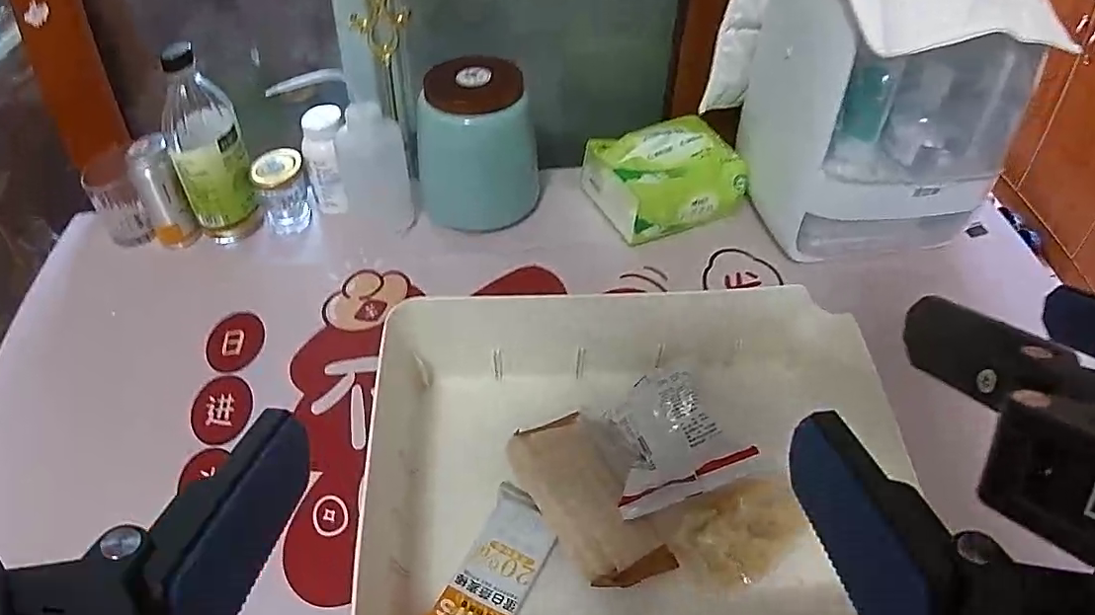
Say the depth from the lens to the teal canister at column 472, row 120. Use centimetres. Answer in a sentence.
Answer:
From where the picture was taken, the teal canister at column 472, row 120 is about 47.2 centimetres away.
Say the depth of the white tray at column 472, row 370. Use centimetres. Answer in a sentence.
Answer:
From where the picture was taken, the white tray at column 472, row 370 is about 42.7 centimetres away.
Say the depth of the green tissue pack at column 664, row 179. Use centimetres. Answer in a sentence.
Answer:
From where the picture was taken, the green tissue pack at column 664, row 179 is about 51.4 centimetres away.
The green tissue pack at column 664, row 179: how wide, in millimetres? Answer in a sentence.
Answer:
To fit around the green tissue pack at column 664, row 179, the fingers should spread 98 millimetres.
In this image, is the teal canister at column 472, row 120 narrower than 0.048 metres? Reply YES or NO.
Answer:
NO
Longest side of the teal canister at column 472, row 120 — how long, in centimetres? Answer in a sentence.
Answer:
From one end to the other, the teal canister at column 472, row 120 is roughly 15.4 centimetres.
